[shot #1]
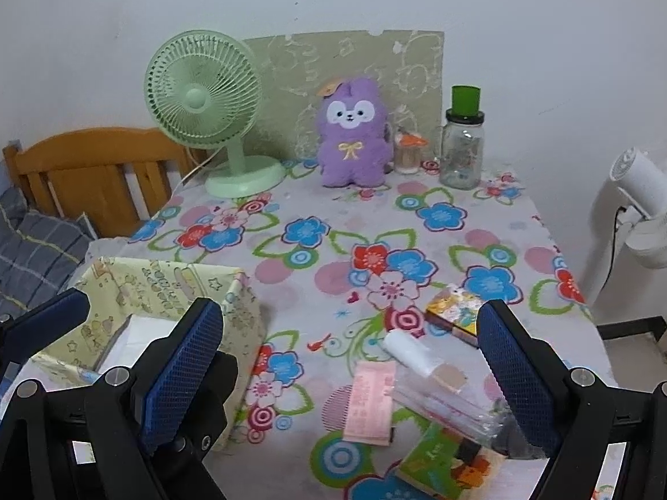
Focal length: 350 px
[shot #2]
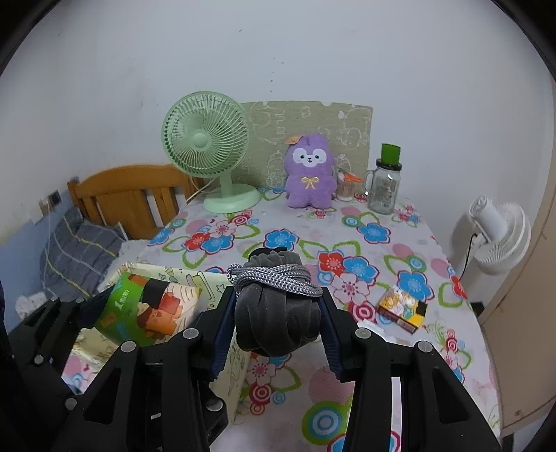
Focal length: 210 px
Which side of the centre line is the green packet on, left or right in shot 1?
Right

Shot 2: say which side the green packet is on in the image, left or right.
Left

